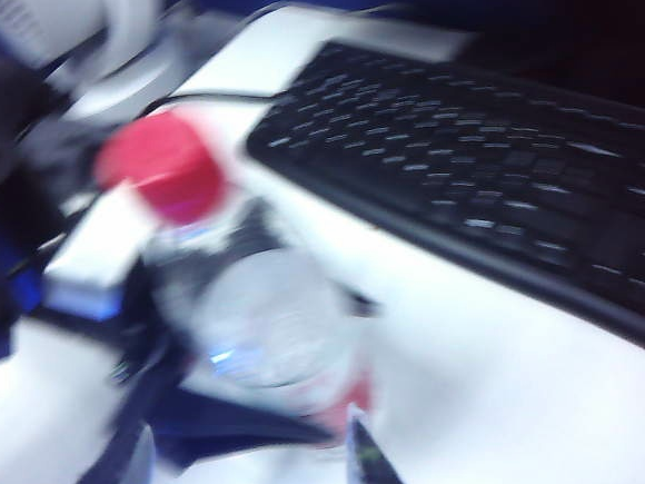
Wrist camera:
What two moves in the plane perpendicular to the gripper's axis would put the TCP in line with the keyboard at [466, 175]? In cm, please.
You'd move 12.4 cm right and 7.3 cm down.

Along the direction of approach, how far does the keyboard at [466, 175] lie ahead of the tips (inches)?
10.4 in in the pointing direction.

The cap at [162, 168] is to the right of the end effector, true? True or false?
False.

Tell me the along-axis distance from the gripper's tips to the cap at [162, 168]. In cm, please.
Around 5.7 cm to go.

